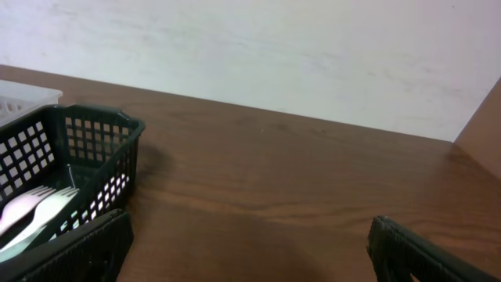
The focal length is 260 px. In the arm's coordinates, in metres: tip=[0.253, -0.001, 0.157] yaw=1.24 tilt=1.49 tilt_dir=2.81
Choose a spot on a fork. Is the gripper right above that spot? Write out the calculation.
Fork: pixel (25, 202)
Going straight down, the gripper lands: below the image
Gap right in the image ≈ -0.227 m
Gap up in the image ≈ 0.135 m
Image right, in the arm's axes = (cos(yaw), sin(yaw)) = (cos(1.24), sin(1.24)) = (0.325, 0.946)
Image up, in the arm's axes = (-sin(yaw), cos(yaw)) = (-0.946, 0.325)
Move = gap right * image right + gap up * image up = -0.227 * (0.325, 0.946) + 0.135 * (-0.946, 0.325) = (-0.201, -0.171) m
Target = tip + move = (0.253, -0.001) + (-0.201, -0.171) = (0.052, -0.172) m
Length of the move = sqrt((-0.201)^2 + (-0.171)^2) = 0.264 m
Lined up (within 0.02 m)? 0.264 >= 0.02, so no
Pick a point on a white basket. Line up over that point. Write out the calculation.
White basket: pixel (23, 97)
Going straight down, the gripper lands: below the image
Gap right in the image ≈ -0.290 m
Gap up in the image ≈ 0.243 m
Image right, in the arm's axes = (cos(yaw), sin(yaw)) = (cos(1.24), sin(1.24)) = (0.325, 0.946)
Image up, in the arm's axes = (-sin(yaw), cos(yaw)) = (-0.946, 0.325)
Move = gap right * image right + gap up * image up = -0.290 * (0.325, 0.946) + 0.243 * (-0.946, 0.325) = (-0.324, -0.195) m
Target = tip + move = (0.253, -0.001) + (-0.324, -0.195) = (-0.071, -0.196) m
Length of the move = sqrt((-0.324)^2 + (-0.195)^2) = 0.378 m
Lined up already (within 0.02 m)? 0.378 >= 0.02, so no
